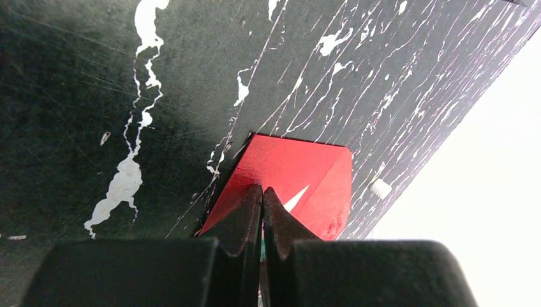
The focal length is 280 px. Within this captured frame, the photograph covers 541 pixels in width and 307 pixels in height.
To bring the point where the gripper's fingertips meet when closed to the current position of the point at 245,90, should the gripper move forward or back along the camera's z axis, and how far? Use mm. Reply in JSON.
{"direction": "back", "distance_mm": 49}

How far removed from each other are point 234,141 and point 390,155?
26.8cm

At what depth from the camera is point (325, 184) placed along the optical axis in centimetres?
22.2

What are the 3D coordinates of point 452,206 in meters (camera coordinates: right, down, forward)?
(0.455, 0.123, 0.665)

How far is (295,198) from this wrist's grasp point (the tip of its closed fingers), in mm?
55

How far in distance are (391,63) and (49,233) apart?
0.188m

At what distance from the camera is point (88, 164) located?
0.077 meters

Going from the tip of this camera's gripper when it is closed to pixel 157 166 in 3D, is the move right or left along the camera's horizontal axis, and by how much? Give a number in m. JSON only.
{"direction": "left", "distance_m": 0.035}

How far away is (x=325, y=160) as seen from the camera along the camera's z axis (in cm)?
19.1

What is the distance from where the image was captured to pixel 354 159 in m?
0.243

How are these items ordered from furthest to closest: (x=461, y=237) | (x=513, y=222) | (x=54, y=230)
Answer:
(x=461, y=237) > (x=513, y=222) > (x=54, y=230)

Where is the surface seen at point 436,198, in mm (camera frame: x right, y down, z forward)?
(429, 106, 685)

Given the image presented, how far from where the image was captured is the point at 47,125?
2.51 inches

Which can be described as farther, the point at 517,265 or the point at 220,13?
the point at 517,265

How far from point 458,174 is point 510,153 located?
0.347 feet

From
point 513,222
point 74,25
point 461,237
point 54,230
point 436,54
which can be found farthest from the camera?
point 461,237

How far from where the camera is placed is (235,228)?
0.087 meters

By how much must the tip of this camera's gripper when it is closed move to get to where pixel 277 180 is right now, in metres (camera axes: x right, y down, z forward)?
(0.009, -0.004, 0.010)

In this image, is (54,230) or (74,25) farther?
(54,230)

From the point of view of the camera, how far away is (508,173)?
23.45 inches

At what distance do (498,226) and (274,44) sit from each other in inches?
29.86

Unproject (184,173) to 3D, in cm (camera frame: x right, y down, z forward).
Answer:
(-3.1, 0.6, 10.5)

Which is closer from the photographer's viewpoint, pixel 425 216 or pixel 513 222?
pixel 513 222

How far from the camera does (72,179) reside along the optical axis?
0.076 meters

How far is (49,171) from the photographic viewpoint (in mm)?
70

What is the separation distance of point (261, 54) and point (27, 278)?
0.105m

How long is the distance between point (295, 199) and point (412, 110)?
167mm
